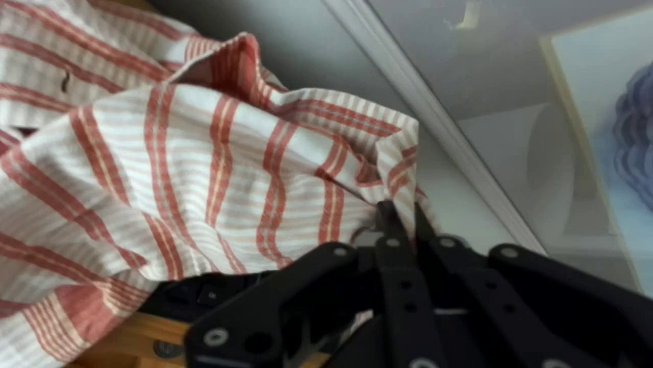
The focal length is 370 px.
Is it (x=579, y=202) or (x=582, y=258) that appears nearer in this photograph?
(x=579, y=202)

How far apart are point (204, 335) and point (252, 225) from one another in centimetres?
9.3

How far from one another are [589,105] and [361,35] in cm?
17.9

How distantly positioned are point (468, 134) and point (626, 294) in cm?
27.0

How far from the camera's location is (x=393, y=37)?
0.281m

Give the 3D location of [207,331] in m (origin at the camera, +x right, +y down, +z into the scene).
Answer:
(-0.028, 0.033, 0.086)

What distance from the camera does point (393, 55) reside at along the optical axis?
11.40 inches

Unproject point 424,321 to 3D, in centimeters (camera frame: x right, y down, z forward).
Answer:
(2.1, 3.0, 8.2)

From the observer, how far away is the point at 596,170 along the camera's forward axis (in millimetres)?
346

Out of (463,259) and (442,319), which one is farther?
(463,259)

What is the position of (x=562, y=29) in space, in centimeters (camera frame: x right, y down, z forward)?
(14.6, -9.8, 23.4)

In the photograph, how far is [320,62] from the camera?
1.046 feet

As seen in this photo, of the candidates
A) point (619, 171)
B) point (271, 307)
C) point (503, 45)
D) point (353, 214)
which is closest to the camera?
point (271, 307)

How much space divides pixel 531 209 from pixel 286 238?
36.7 cm

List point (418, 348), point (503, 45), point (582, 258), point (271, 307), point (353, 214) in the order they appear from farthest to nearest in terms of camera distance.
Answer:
point (582, 258) > point (503, 45) > point (353, 214) > point (271, 307) > point (418, 348)

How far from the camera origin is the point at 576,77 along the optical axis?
0.263m

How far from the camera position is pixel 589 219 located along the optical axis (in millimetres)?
420

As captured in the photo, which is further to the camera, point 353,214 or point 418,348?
point 353,214

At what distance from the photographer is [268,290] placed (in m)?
0.100

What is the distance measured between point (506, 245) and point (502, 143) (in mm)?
256

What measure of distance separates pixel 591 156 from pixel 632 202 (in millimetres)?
91

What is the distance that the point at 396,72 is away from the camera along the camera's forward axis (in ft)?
0.994

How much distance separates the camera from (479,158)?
381mm
